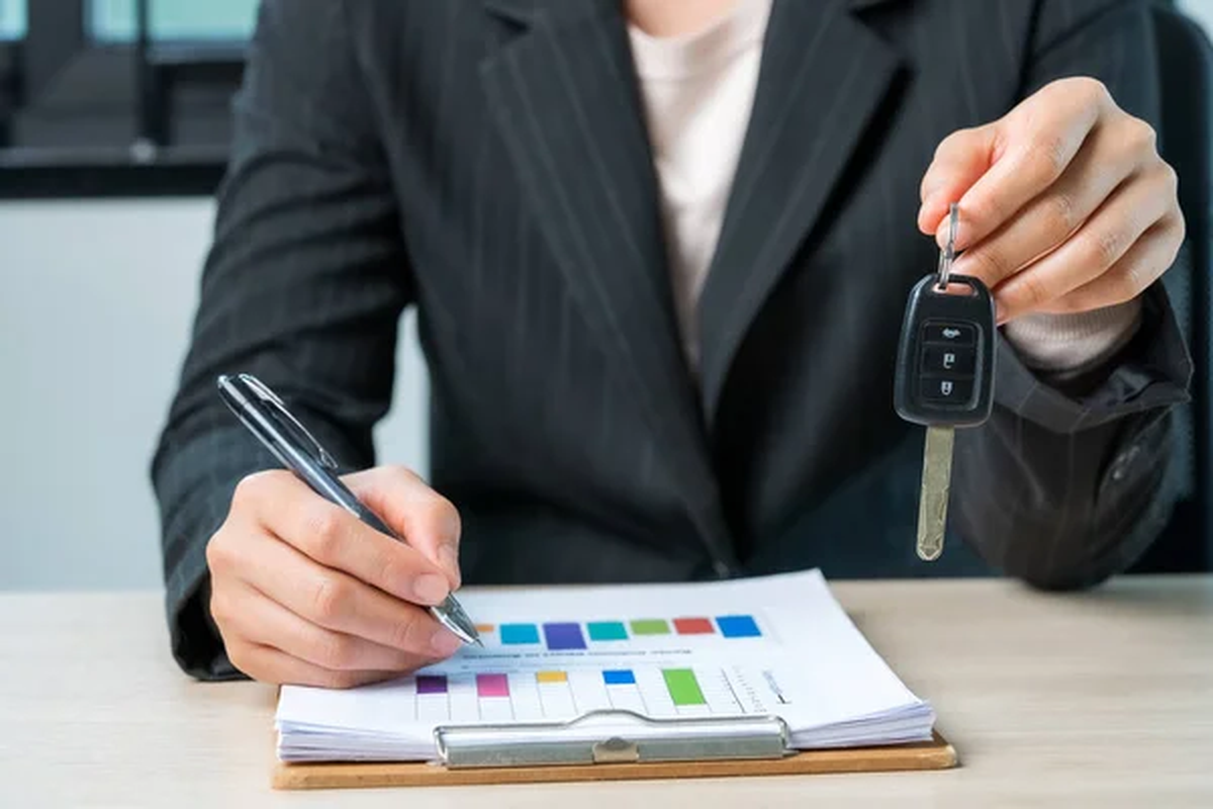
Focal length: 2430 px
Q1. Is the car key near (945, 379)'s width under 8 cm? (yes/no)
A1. Yes.

